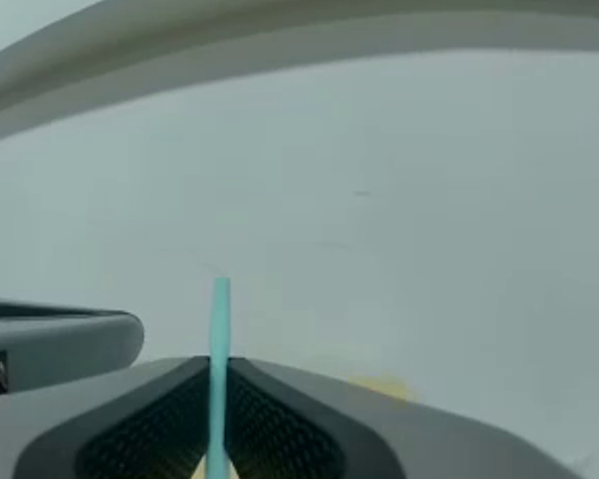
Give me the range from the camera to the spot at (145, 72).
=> approximately 0.558 metres
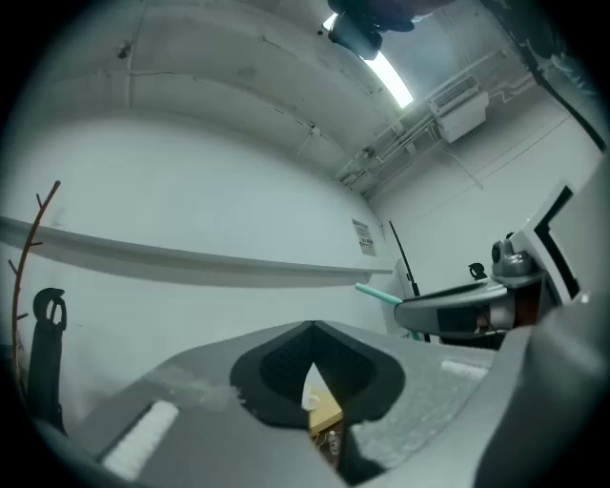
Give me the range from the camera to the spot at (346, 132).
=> approximately 1.688 metres
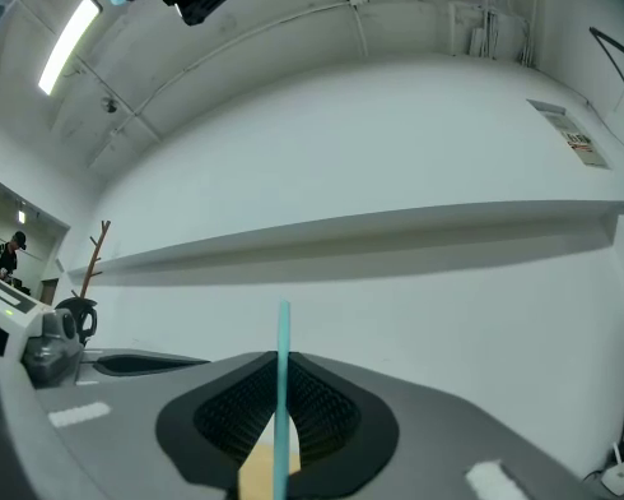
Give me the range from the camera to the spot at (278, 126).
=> approximately 0.949 metres
